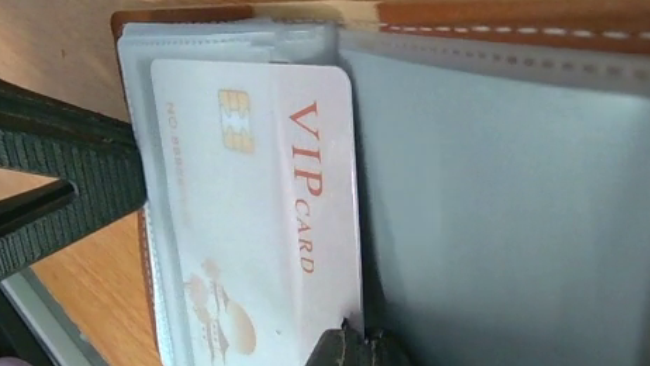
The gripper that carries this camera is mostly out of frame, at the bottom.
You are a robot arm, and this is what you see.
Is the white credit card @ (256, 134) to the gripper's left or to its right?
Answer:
Looks like left.
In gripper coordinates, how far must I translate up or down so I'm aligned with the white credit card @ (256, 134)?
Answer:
Move 1.2 in up.
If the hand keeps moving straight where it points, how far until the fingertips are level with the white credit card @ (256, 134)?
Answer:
Something like 0.9 in.
